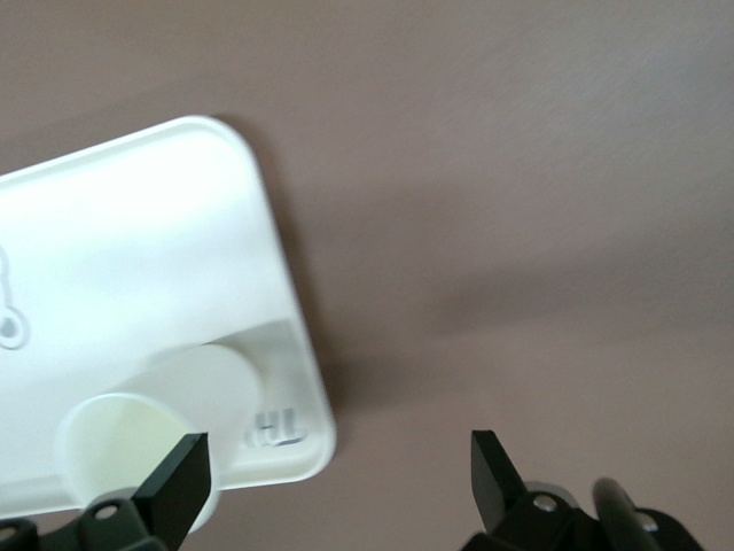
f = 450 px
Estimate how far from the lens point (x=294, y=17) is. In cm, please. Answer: Around 22 cm.
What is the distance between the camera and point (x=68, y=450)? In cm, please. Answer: Around 21 cm.
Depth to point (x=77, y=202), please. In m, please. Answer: Around 0.26 m.
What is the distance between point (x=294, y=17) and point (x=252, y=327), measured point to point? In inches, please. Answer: Around 7 in.
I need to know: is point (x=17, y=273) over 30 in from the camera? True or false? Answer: False.
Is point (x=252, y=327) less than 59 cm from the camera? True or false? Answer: True.
